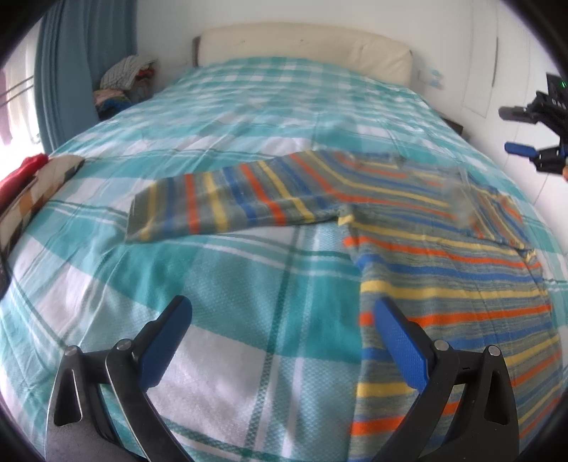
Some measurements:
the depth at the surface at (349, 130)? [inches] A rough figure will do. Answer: Approximately 17 in.
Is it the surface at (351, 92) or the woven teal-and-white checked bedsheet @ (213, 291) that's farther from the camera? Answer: The surface at (351, 92).
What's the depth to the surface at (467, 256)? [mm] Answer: Approximately 186 mm.
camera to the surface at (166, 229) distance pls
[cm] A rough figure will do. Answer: Approximately 20 cm.
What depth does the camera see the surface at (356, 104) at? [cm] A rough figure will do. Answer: Approximately 78 cm.
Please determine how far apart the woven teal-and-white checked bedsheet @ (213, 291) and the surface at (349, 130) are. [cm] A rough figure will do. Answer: Approximately 43 cm.
